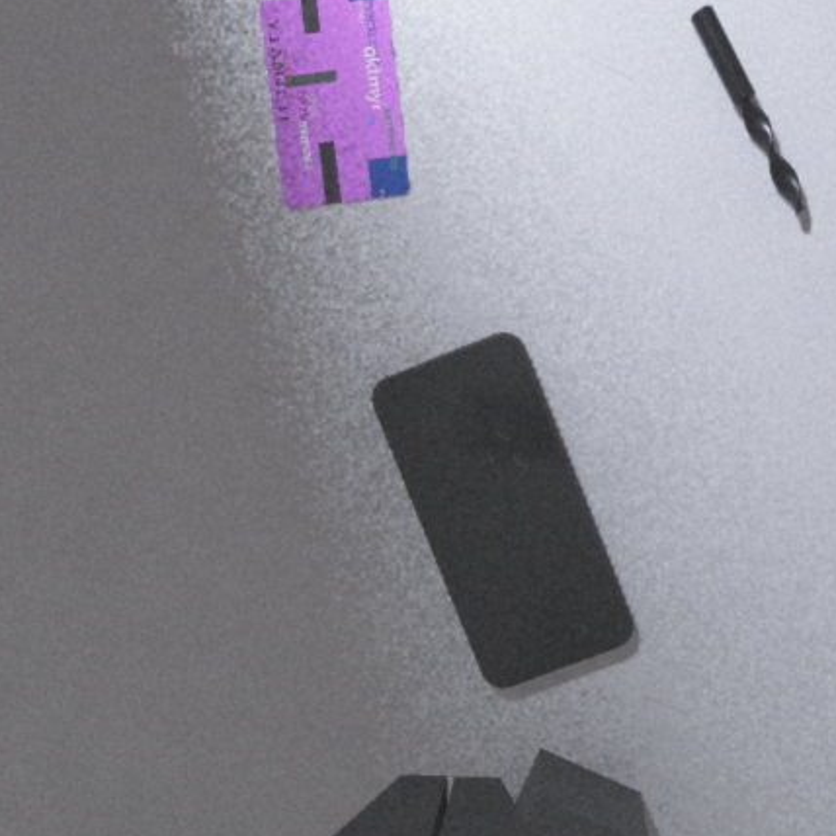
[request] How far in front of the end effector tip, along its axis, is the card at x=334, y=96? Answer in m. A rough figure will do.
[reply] ~0.26 m
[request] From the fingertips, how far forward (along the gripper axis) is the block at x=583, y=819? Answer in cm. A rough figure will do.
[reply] ~21 cm
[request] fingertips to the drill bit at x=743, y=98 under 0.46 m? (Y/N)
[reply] Y
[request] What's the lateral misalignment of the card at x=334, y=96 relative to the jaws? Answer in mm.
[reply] 71 mm left
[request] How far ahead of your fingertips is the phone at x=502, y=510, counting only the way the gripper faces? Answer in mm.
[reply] ~247 mm
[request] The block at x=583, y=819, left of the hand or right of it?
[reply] right
